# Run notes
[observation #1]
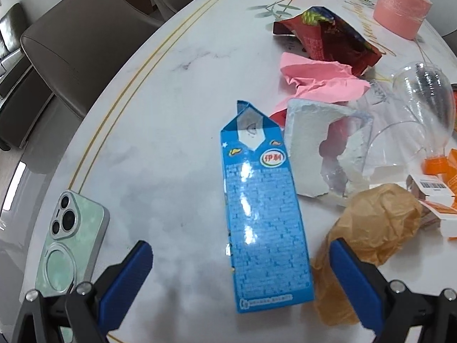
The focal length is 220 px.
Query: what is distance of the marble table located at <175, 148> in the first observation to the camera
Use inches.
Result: 8.0 in
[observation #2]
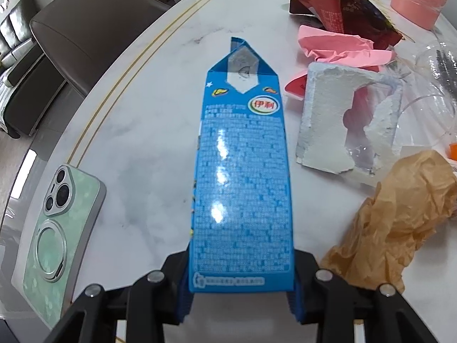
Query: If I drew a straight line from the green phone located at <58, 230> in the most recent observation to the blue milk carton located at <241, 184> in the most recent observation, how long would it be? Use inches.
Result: 6.9 in
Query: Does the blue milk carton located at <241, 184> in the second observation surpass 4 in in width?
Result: no
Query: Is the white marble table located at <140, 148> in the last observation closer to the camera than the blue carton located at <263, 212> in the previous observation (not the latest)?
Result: no
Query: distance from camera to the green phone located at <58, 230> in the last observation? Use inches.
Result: 5.5 in
